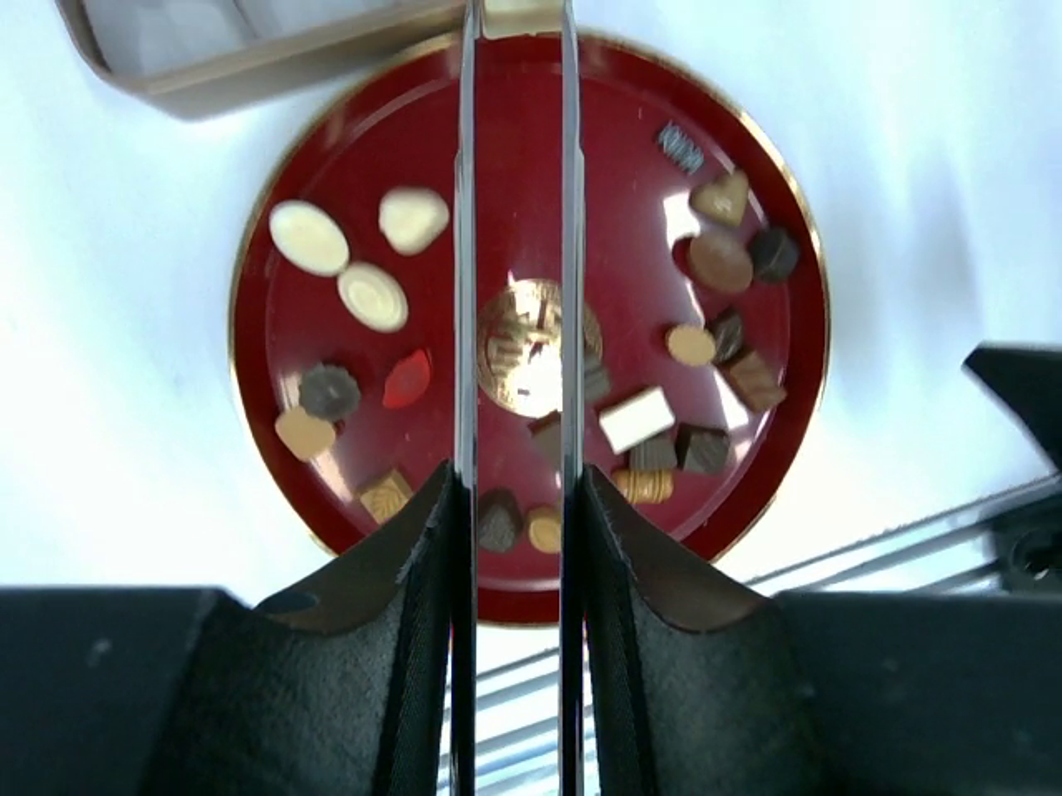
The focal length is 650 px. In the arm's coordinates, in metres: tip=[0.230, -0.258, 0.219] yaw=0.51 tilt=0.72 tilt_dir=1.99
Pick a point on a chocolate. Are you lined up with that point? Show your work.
Chocolate: at (309, 237)
Going straight down, the gripper lands at: (490, 375)
Offset right in the picture ≈ -0.086 m
Offset up in the picture ≈ 0.069 m
Picture right, in the arm's axes = (cos(yaw), sin(yaw)) = (cos(0.51), sin(0.51)) = (0.873, 0.488)
Picture up, in the arm's axes = (-sin(yaw), cos(yaw)) = (-0.488, 0.873)
Move = offset right × picture right + offset up × picture up = -0.086 × (0.873, 0.488) + 0.069 × (-0.488, 0.873) = (-0.109, 0.018) m
Target = tip + move = (0.230, -0.258) + (-0.109, 0.018) = (0.121, -0.240) m
Length of the move = √((-0.109)² + 0.018²) = 0.110 m
Lined up (within 0.02 m)? 0.110 ≥ 0.02, so no
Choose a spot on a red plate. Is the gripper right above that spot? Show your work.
Red plate: at (614, 199)
Going straight down, the gripper lands at: (490, 375)
Offset right in the picture ≈ 0.065 m
Offset up in the picture ≈ 0.091 m
Picture right, in the arm's axes = (cos(yaw), sin(yaw)) = (cos(0.51), sin(0.51)) = (0.873, 0.488)
Picture up, in the arm's axes = (-sin(yaw), cos(yaw)) = (-0.488, 0.873)
Move = offset right × picture right + offset up × picture up = 0.065 × (0.873, 0.488) + 0.091 × (-0.488, 0.873) = (0.012, 0.111) m
Target = tip + move = (0.230, -0.258) + (0.012, 0.111) = (0.242, -0.147) m
Length of the move = √(0.012² + 0.111²) = 0.112 m
Lined up (within 0.02 m)? 0.112 ≥ 0.02, so no
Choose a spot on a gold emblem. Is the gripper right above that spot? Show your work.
Gold emblem: at (520, 345)
Going straight down, the gripper lands at: (490, 375)
Offset right in the picture ≈ 0.016 m
Offset up in the picture ≈ 0.016 m
Picture right, in the arm's axes = (cos(yaw), sin(yaw)) = (cos(0.51), sin(0.51)) = (0.873, 0.488)
Picture up, in the arm's axes = (-sin(yaw), cos(yaw)) = (-0.488, 0.873)
Move = offset right × picture right + offset up × picture up = 0.016 × (0.873, 0.488) + 0.016 × (-0.488, 0.873) = (0.006, 0.022) m
Target = tip + move = (0.230, -0.258) + (0.006, 0.022) = (0.236, -0.236) m
Length of the move = √(0.006² + 0.022²) = 0.023 m
Lined up (within 0.02 m)? 0.023 ≥ 0.02, so no
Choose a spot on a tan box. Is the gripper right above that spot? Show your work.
Tan box: at (249, 75)
Going straight down, the gripper lands at: (490, 375)
Offset right in the picture ≈ -0.108 m
Offset up in the picture ≈ 0.141 m
Picture right, in the arm's axes = (cos(yaw), sin(yaw)) = (cos(0.51), sin(0.51)) = (0.873, 0.488)
Picture up, in the arm's axes = (-sin(yaw), cos(yaw)) = (-0.488, 0.873)
Move = offset right × picture right + offset up × picture up = -0.108 × (0.873, 0.488) + 0.141 × (-0.488, 0.873) = (-0.163, 0.070) m
Target = tip + move = (0.230, -0.258) + (-0.163, 0.070) = (0.067, -0.188) m
Length of the move = √((-0.163)² + 0.070²) = 0.177 m
Lined up (within 0.02 m)? 0.177 ≥ 0.02, so no
